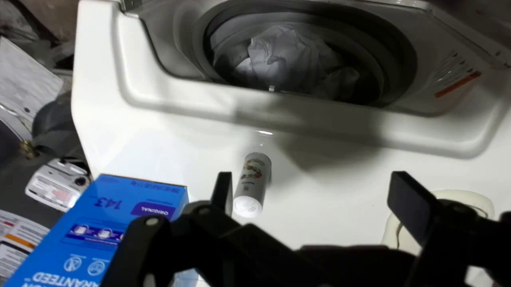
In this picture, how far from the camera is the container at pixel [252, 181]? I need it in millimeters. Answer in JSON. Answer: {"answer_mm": 384}
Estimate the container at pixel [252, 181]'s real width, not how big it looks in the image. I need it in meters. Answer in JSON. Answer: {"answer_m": 0.038}
